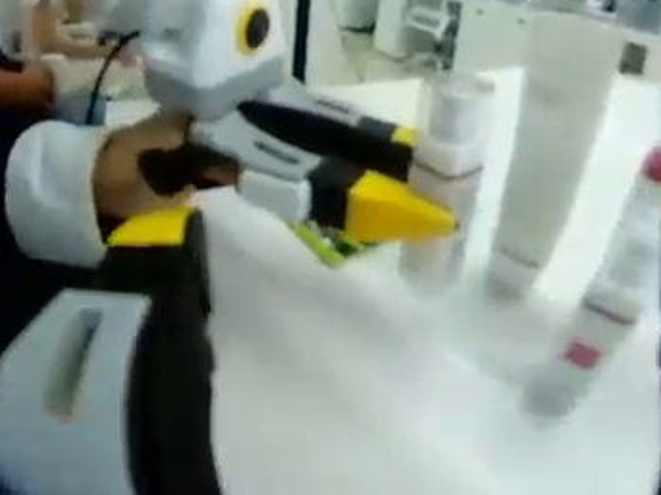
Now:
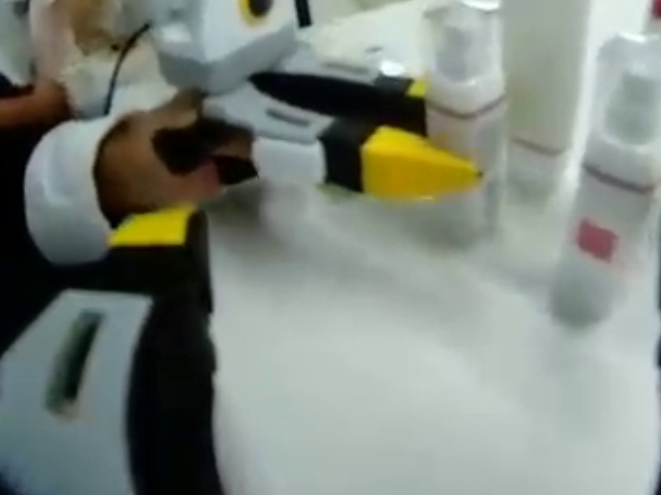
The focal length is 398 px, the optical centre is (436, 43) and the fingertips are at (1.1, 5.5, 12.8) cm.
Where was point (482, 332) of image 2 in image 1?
[456, 402]
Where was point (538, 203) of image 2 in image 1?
[518, 304]
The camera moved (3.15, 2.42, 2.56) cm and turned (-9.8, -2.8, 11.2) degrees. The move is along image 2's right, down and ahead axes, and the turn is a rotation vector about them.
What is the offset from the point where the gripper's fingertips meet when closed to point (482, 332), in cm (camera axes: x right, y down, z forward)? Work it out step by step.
Same point in image 1: (456, 402)
Lens distortion: too large to triangulate
Depth by eye ≈ 14.3 cm
Right of the camera ≈ 2.0 cm
Down from the camera ≈ 13.0 cm
From the fingertips = (right, down, depth) - fingertips = (2.0, 13.0, 14.3) - (1.1, 5.5, 12.8) = (0.9, 7.5, 1.5) cm
Between the fingers? no
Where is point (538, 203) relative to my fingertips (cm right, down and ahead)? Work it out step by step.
Same point in image 1: (518, 304)
Lens distortion: too large to triangulate
Depth by eye ≈ 22.2 cm
Right of the camera ≈ 6.2 cm
Down from the camera ≈ 9.8 cm
From the fingertips = (right, down, depth) - fingertips = (6.2, 9.8, 22.2) - (1.1, 5.5, 12.8) = (5.1, 4.3, 9.4) cm
Between the fingers? no
